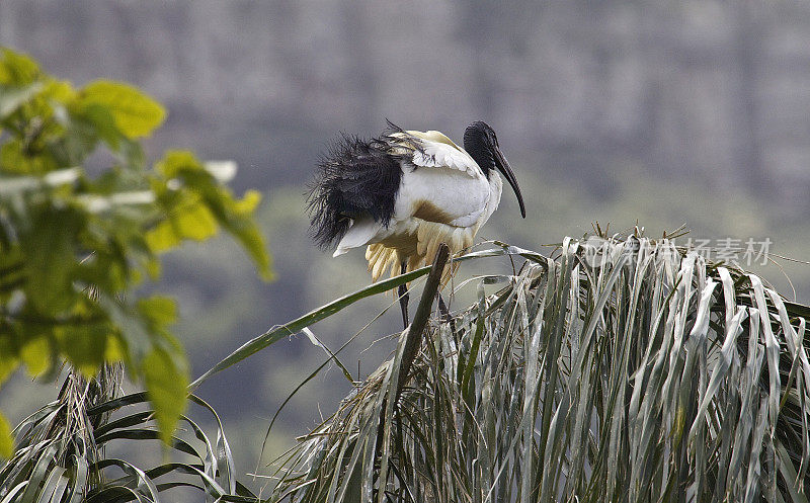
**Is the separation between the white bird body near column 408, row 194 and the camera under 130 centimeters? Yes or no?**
no

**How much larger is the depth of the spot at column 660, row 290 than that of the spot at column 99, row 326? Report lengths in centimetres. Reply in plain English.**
48 centimeters more distance.

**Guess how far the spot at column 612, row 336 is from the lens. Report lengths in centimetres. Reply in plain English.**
About 188 centimeters.

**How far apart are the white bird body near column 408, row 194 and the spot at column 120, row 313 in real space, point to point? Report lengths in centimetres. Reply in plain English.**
Around 179 centimeters, point to point.

